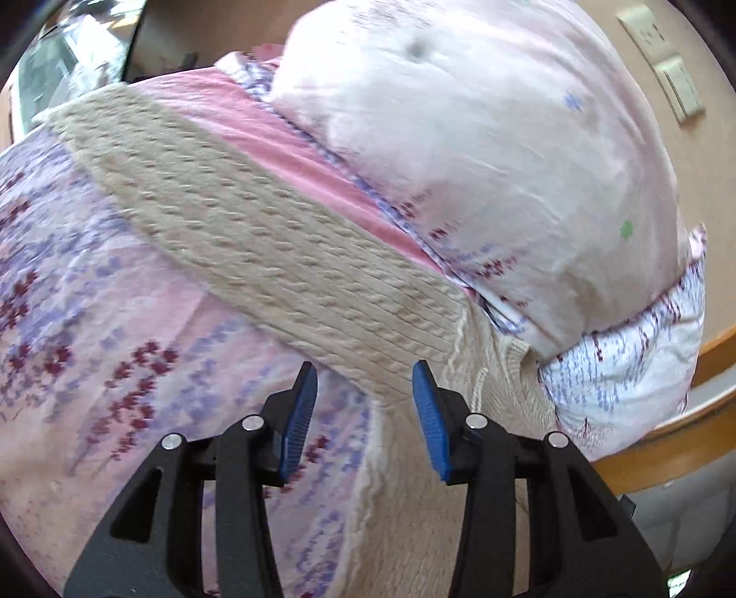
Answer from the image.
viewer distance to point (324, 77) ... 0.18 m
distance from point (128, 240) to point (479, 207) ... 0.24 m
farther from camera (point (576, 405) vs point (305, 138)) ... point (576, 405)
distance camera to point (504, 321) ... 0.30 m
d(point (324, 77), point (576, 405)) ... 0.53 m
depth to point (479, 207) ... 0.21 m
